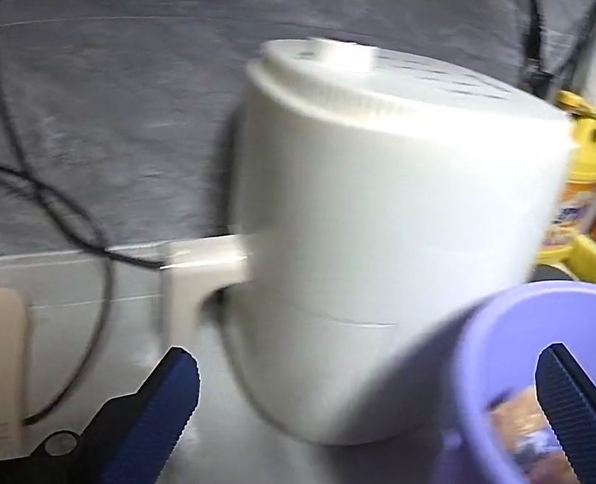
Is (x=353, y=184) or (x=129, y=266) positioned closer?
(x=353, y=184)

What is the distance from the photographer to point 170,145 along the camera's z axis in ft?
1.263

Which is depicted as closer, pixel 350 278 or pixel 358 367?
pixel 350 278

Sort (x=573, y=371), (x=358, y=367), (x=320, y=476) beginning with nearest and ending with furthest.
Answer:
(x=573, y=371), (x=358, y=367), (x=320, y=476)

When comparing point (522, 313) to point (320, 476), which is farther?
point (320, 476)

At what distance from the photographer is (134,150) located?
14.74 inches

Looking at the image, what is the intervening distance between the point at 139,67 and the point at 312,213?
0.221 metres

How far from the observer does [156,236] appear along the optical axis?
0.428 m

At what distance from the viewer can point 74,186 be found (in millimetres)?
370

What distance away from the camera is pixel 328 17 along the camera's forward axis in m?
0.368

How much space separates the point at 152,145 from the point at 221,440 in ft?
0.820

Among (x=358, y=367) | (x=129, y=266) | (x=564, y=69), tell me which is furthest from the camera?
(x=564, y=69)

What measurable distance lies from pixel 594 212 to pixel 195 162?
58.2 centimetres

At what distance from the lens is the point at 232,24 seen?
34.5 centimetres

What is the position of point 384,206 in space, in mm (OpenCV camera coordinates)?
(41, -17, 209)

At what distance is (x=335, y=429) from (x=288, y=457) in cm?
4.5

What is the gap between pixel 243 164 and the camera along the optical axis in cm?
30.0

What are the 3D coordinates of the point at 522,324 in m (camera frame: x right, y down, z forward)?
(0.124, 0.047, 0.229)

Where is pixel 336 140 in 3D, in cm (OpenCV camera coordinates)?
(1.7, -4.6, 20.1)

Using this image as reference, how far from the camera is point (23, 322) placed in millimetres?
347

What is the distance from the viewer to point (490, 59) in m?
0.447

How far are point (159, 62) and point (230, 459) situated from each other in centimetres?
31.2

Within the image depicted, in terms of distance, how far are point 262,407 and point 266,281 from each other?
0.119m
